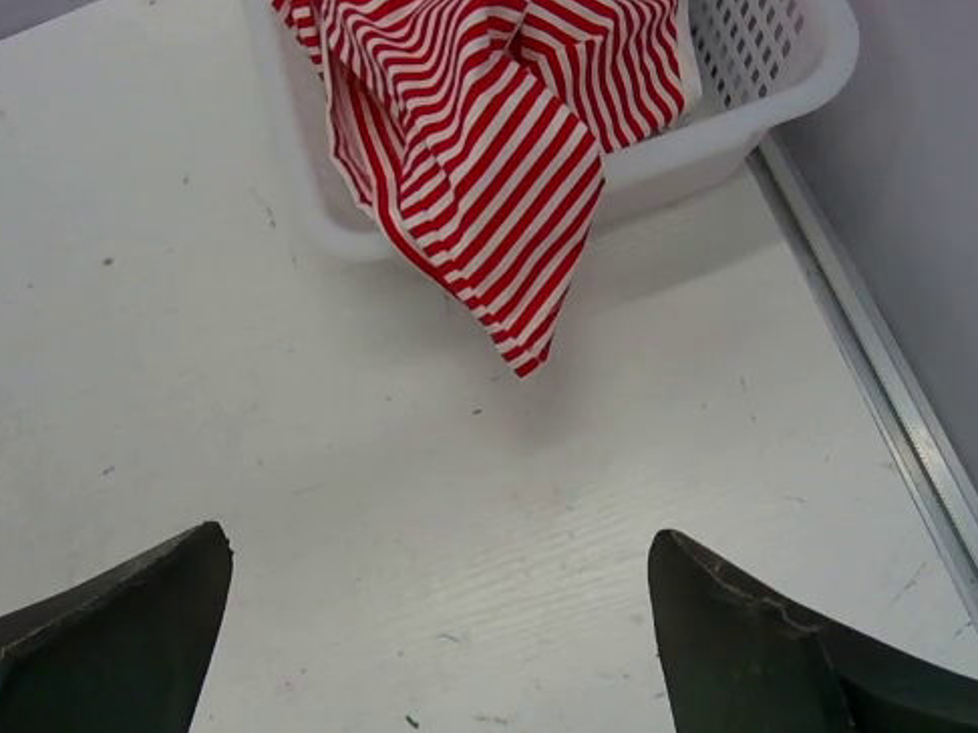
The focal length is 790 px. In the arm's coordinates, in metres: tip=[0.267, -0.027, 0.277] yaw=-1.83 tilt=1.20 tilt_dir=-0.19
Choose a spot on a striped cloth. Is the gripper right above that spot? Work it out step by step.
Striped cloth: pixel (483, 85)
Where the gripper would land: (555, 648)
Gap right in the image ~ -0.012 m
Gap up in the image ~ 0.219 m
Image right, in the arm's axes = (cos(yaw), sin(yaw)) = (cos(-1.83), sin(-1.83)) = (-0.256, -0.967)
Image up, in the arm's axes = (-sin(yaw), cos(yaw)) = (0.967, -0.256)
Move = gap right * image right + gap up * image up = -0.012 * (-0.256, -0.967) + 0.219 * (0.967, -0.256) = (0.215, -0.044) m
Goal = tip + move = (0.267, -0.027) + (0.215, -0.044) = (0.482, -0.071) m
Length of the move = sqrt(0.215**2 + (-0.044)**2) = 0.219 m
Lined up (within 0.02 m)? 0.219 >= 0.02, so no
